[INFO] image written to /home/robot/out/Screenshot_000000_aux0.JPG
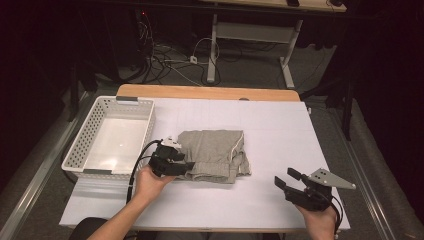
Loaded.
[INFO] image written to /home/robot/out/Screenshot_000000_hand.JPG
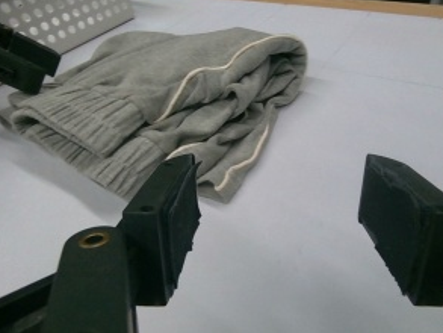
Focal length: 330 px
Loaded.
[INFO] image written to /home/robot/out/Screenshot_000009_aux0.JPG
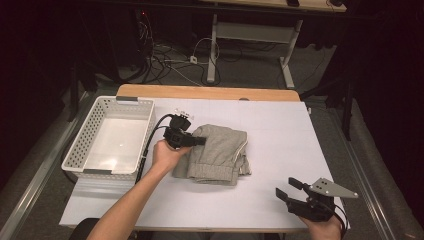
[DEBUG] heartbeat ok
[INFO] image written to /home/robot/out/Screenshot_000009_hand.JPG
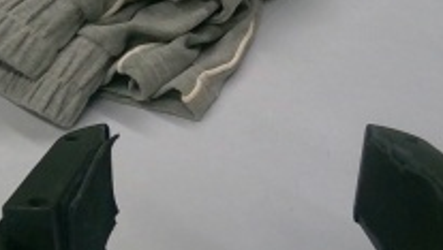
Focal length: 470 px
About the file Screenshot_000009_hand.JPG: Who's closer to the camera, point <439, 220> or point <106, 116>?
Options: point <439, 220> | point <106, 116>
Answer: point <439, 220>
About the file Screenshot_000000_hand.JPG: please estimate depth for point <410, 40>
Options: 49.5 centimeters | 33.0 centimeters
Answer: 33.0 centimeters
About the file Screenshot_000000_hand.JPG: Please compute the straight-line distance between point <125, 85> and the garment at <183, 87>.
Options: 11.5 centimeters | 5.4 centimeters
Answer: 5.4 centimeters
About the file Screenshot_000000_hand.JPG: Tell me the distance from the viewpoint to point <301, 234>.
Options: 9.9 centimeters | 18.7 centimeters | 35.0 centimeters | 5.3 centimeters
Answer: 18.7 centimeters
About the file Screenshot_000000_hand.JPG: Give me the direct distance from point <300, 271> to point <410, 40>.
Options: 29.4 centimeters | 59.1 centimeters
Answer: 29.4 centimeters
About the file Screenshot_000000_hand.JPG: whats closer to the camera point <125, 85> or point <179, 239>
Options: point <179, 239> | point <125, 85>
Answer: point <179, 239>
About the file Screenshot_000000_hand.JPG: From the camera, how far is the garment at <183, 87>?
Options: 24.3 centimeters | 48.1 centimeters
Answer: 24.3 centimeters
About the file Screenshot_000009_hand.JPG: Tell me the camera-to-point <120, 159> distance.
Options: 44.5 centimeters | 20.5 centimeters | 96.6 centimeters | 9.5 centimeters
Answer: 20.5 centimeters
